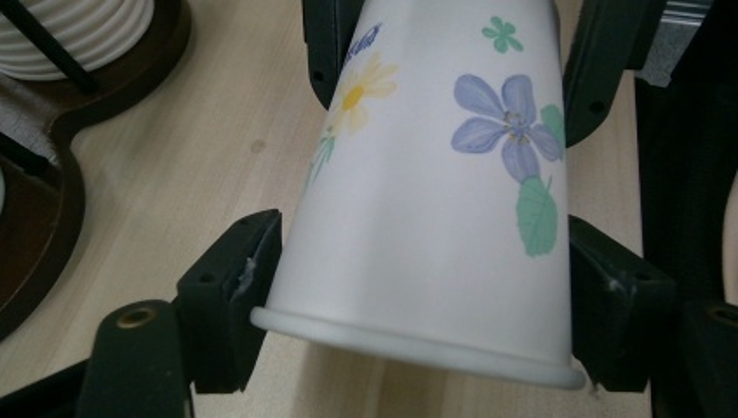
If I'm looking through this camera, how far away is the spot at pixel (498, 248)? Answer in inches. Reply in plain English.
2.1 in, roughly.

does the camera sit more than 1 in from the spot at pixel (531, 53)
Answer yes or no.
yes

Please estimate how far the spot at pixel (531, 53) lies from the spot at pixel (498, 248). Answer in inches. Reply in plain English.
~1.5 in

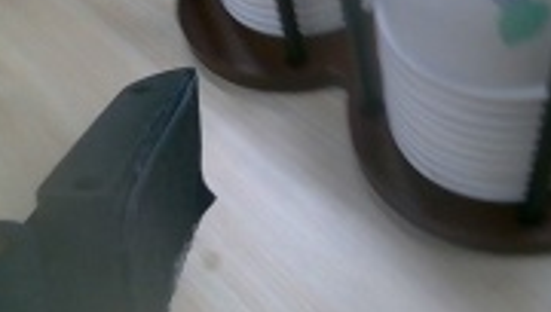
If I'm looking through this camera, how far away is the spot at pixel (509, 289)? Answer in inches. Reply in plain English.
7.8 in, roughly.

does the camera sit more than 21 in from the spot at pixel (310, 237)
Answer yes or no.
no

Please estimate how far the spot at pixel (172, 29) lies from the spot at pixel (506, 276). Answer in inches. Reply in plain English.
~6.8 in

